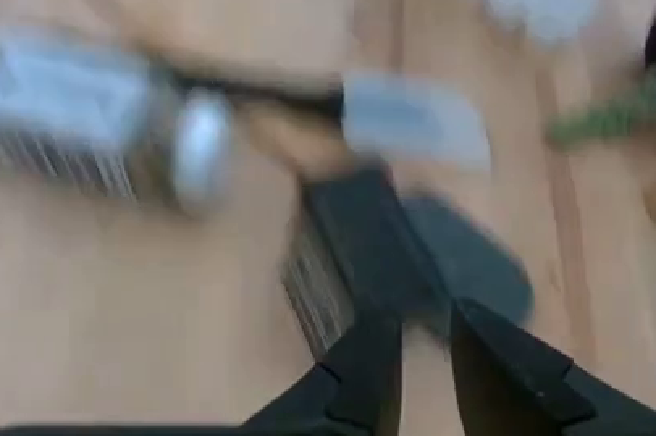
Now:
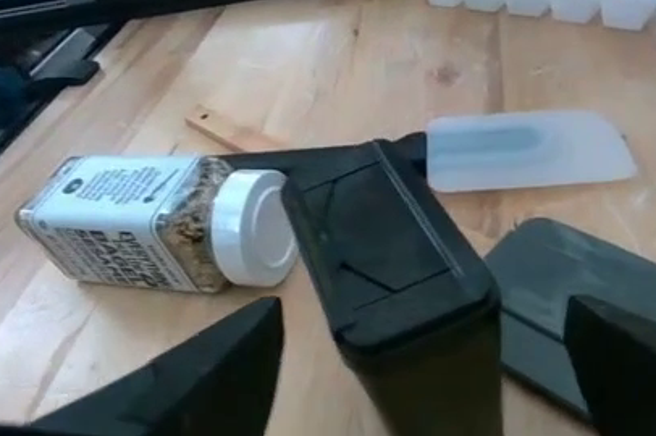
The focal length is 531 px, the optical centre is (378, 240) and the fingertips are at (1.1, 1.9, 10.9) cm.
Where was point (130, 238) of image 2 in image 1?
[86, 149]
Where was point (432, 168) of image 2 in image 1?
[348, 123]
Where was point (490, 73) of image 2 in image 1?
[393, 29]
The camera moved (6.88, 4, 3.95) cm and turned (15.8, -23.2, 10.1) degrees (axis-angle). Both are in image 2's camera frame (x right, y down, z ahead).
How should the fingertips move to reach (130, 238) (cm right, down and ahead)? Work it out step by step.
Same point in image 1: (86, 149)
Lens distortion: small
Without the rotation = (86, 149) rotated by (-15.8, 23.2, -10.1) degrees = (328, 328)
Disparity in x = 328 - 130 = 198 px
Pixels from centre = 328 - 378 = -50 px
Depth = (focal length × move right - pixels from centre × move ahead) / disparity = (531 × 6.88 - (-50) × 3.95) / 198 = (3653.28 - (-197.5)) / 198 = 3850.78 / 198 = 19.4 cm
Right of the camera = (x - centre x) × depth / focal length = (130 - 378) × 19.4 / 531 = -9.1 cm
Down from the camera = (y - centre y) × depth / focal length = (238 - 240) × 19.4 / 531 = -0.1 cm
From the fingertips = (right, down, depth) - fingertips = (-9.1, -0.1, 19.4) - (1.1, 1.9, 10.9) = (-10.2, -2.0, 8.5) cm
If I closed now, would that point be between the fingertips? no
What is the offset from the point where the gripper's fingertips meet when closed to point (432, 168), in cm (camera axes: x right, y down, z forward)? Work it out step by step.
Same point in image 1: (348, 123)
Lens distortion: small
Without the rotation = (348, 123) rotated by (-15.8, 23.2, -10.1) degrees = (561, 258)
Disparity in x = 561 - 432 = 129 px
Pixels from centre = 561 - 378 = 183 px
Depth = (focal length × move right - pixels from centre × move ahead) / disparity = (531 × 6.88 - 183 × 3.95) / 129 = (3653.28 - 722.85) / 129 = 2930.43 / 129 = 22.7 cm
Right of the camera = (x - centre x) × depth / focal length = (432 - 378) × 22.7 / 531 = 2.3 cm
Down from the camera = (y - centre y) × depth / focal length = (168 - 240) × 22.7 / 531 = -3.1 cm
From the fingertips = (right, down, depth) - fingertips = (2.3, -3.1, 22.7) - (1.1, 1.9, 10.9) = (1.2, -5.0, 11.8) cm
If I closed now, would that point be between the fingertips? no
